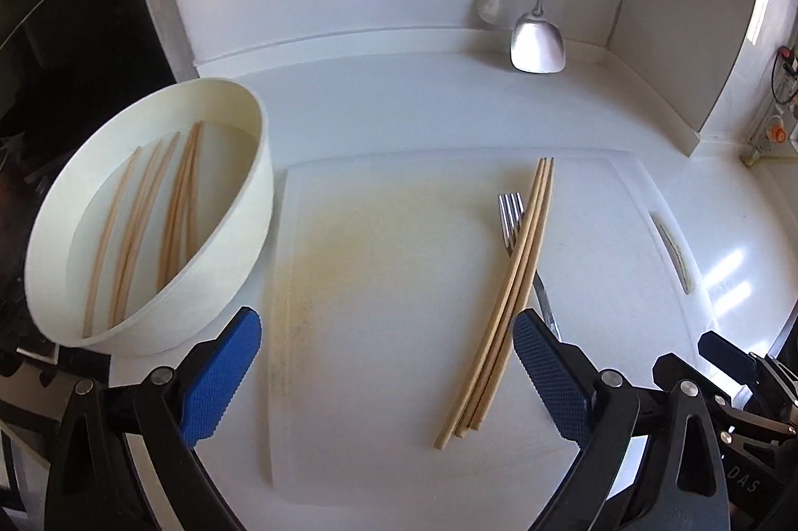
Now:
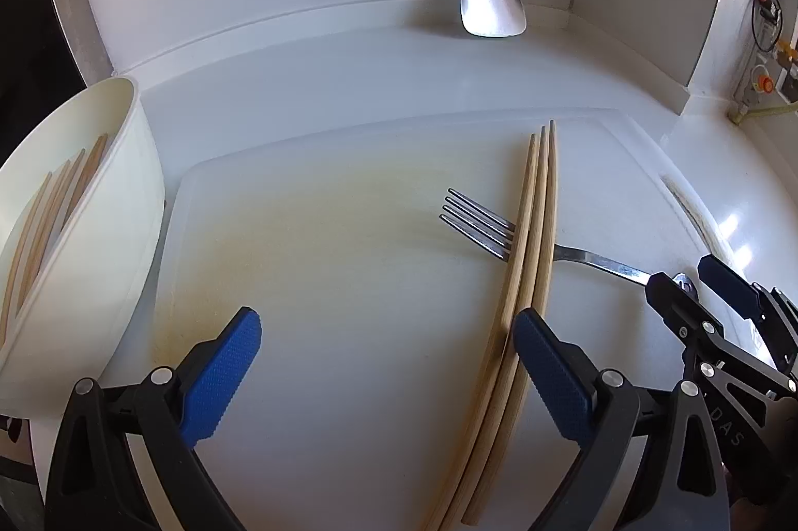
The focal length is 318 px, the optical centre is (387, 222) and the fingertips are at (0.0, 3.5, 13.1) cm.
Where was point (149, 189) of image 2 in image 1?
[271, 178]
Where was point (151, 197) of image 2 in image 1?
[267, 184]
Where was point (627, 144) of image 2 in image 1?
[627, 182]
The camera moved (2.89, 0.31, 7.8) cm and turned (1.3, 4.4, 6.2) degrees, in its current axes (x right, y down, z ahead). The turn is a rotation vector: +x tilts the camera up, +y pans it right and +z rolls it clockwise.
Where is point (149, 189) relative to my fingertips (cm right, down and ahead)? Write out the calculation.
Same point in image 1: (271, 178)
Lens distortion: too large to triangulate
Estimated depth ≈ 14.9 cm
Right of the camera ≈ -14.1 cm
Down from the camera ≈ -1.9 cm
Offset = (right, down, depth) - fingertips = (-14.1, -1.9, 14.9) - (0.0, 3.5, 13.1) = (-14.1, -5.4, 1.8) cm
Is that point where the fingertips would close? no
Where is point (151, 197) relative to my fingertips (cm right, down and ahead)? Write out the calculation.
Same point in image 1: (267, 184)
Lens distortion: too large to triangulate
Estimated depth ≈ 15.1 cm
Right of the camera ≈ -14.0 cm
Down from the camera ≈ -1.5 cm
Offset = (right, down, depth) - fingertips = (-14.0, -1.5, 15.1) - (0.0, 3.5, 13.1) = (-14.0, -5.0, 2.0) cm
Is that point where the fingertips would close? no
